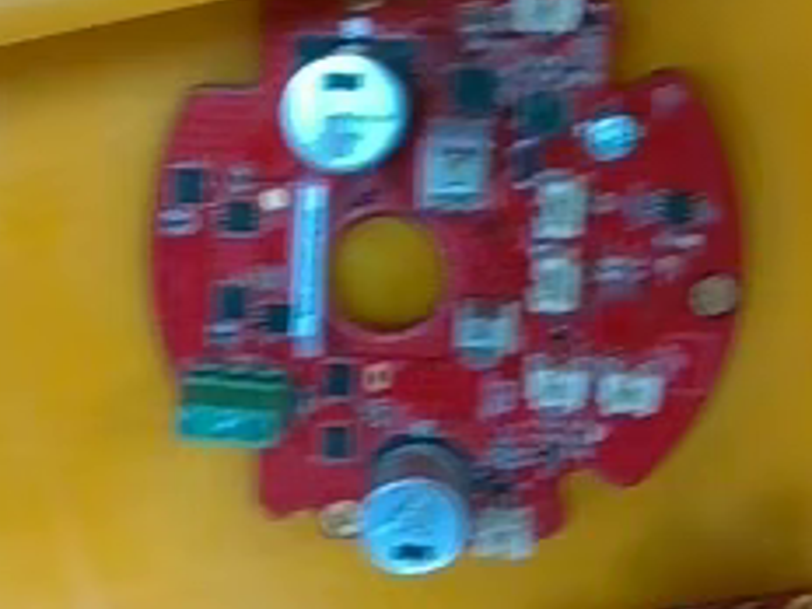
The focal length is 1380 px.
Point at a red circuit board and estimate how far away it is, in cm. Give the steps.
Position in the image: (635, 299)
Endpoints: (152, 243), (739, 274)
Apparent span = √((739 − 152)² + (274 − 243)²) = 588 px
Physical span ≈ 9.0 cm
Depth = focal length × physical span / apparent span = 1380 × 9.0 / 588 = 21.1 cm
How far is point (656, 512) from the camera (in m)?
0.239
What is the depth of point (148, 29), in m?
0.203
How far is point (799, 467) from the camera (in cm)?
23.7
